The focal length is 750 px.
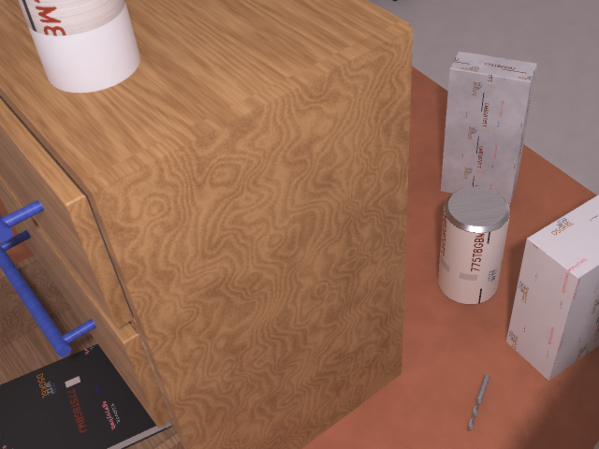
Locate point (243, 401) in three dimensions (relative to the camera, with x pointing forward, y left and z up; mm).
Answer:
(605, 45, -143)

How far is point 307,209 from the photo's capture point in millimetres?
518

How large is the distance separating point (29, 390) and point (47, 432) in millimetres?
57

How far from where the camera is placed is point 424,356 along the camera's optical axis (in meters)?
0.78

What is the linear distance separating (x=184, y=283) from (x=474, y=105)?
0.48 metres

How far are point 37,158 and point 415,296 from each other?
50.0 cm

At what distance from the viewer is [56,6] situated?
1.379ft

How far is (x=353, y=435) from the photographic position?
0.72 metres

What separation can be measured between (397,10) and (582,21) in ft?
1.94

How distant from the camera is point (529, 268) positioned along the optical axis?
0.69 metres

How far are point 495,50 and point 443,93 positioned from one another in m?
1.31

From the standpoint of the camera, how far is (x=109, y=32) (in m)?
0.44

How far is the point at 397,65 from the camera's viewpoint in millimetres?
495

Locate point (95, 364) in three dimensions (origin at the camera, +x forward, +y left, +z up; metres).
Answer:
(0.770, 0.209, -0.144)

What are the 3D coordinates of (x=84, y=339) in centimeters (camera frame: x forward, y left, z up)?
(81.2, 23.3, -12.4)

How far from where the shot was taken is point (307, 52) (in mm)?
474

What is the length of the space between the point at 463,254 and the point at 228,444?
1.007 ft

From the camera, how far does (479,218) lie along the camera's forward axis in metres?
0.74
